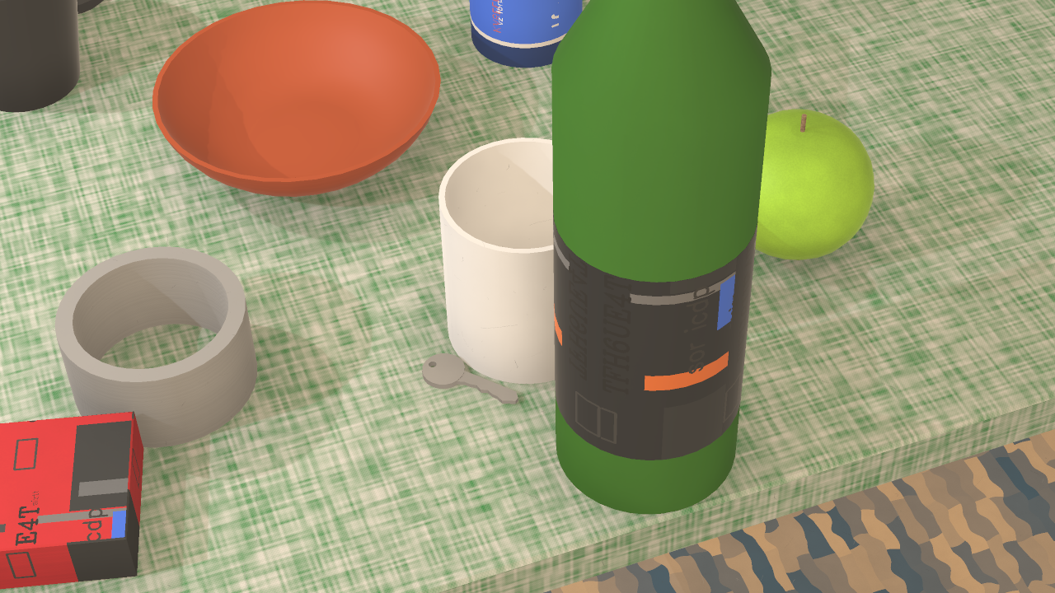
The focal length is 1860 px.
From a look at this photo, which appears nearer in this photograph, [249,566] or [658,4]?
[658,4]

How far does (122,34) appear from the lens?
1150 millimetres

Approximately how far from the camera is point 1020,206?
102.5cm

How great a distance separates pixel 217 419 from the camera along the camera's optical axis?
36.10 inches

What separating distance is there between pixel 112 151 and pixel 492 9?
0.774ft

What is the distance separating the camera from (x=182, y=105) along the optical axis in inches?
41.84

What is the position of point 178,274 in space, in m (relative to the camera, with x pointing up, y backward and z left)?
(0.011, -0.946, 0.178)

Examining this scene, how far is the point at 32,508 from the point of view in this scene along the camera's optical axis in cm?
85.1

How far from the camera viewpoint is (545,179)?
3.104 ft

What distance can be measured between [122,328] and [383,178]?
177 mm

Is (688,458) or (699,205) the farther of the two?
(688,458)

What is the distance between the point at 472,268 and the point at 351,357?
0.099 meters

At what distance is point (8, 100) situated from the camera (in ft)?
3.574

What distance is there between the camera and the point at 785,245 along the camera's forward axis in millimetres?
962

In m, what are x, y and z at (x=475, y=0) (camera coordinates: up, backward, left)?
(0.176, -1.104, 0.031)

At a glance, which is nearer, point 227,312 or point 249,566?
point 249,566

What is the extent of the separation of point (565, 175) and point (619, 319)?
0.071m
